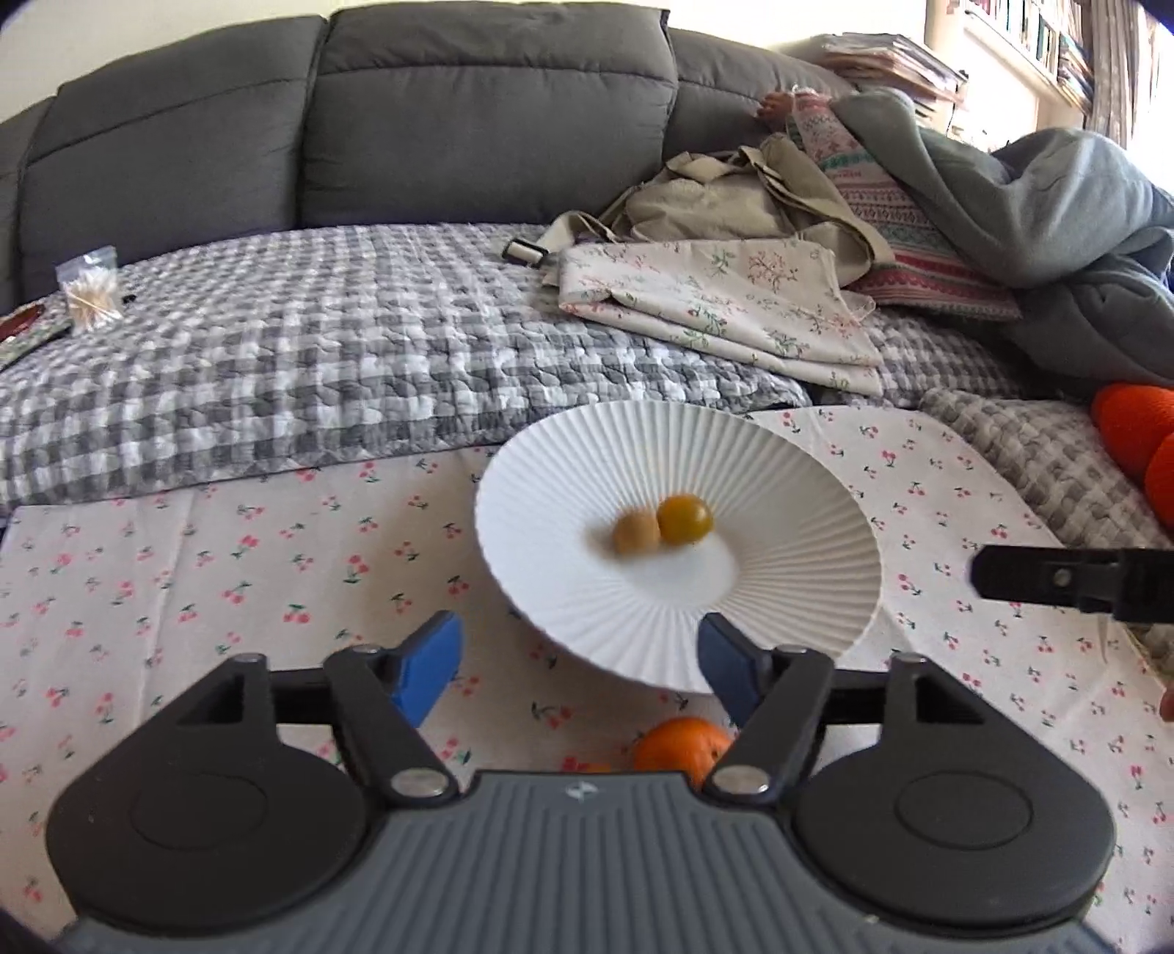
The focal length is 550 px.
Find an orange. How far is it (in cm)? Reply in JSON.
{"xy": [678, 748], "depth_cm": 18.3}
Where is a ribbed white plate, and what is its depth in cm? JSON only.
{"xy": [799, 505], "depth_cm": 30.9}
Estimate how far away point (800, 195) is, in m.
0.616
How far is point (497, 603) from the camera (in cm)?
26.9
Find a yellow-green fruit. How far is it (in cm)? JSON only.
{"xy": [684, 519], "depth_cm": 29.4}
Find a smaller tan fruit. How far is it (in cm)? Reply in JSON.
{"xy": [636, 531], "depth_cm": 29.7}
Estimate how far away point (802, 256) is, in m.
0.531
